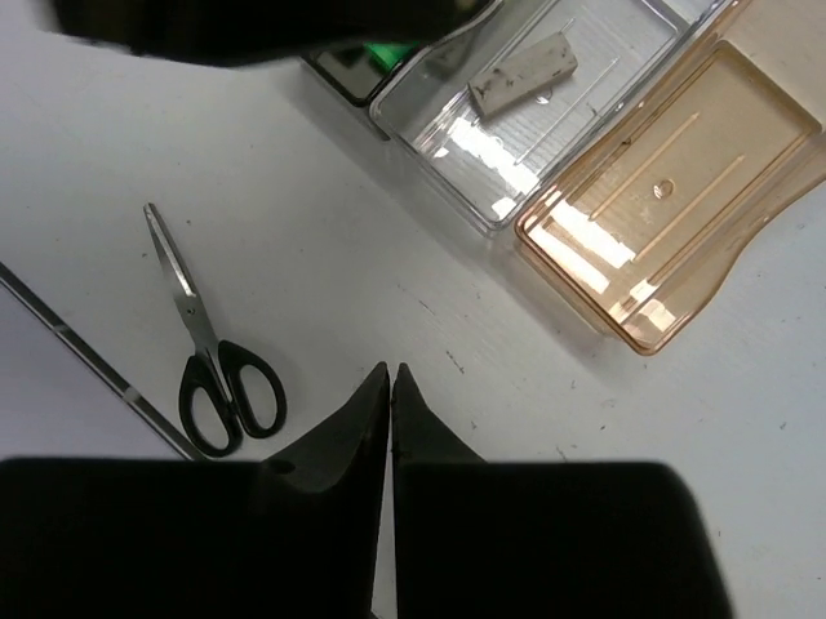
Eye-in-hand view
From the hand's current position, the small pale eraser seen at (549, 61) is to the right.
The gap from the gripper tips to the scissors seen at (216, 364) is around 185 millimeters.
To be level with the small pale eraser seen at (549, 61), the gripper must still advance 188 millimeters.
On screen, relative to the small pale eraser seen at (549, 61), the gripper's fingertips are lower.
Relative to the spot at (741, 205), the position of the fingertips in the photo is lower.
